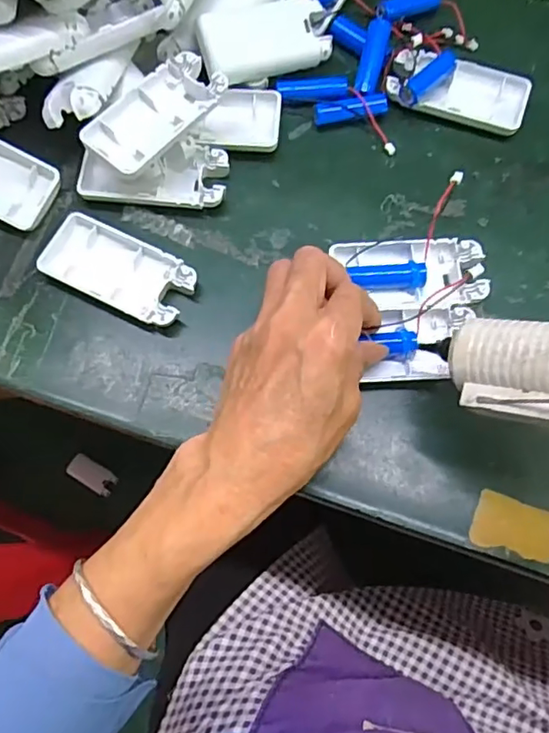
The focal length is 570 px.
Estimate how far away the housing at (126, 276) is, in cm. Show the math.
Endpoints: (58, 227), (194, 293)
True size ≈ 9.4 cm
Size in pixels = √((194 − 58)² + (293 − 227)²) = 151 px
Depth = focal length × true size ÷ size in pixels = 570 × 9.4 ÷ 151 = 35.5 cm
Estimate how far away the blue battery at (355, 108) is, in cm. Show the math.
Endpoints: (313, 116), (387, 102)
True size ≈ 5.1 cm
Size in pixels = √((387 − 313)² + (116 − 102)²) = 75 px
Depth = focal length × true size ÷ size in pixels = 570 × 5.1 ÷ 75 = 38.8 cm
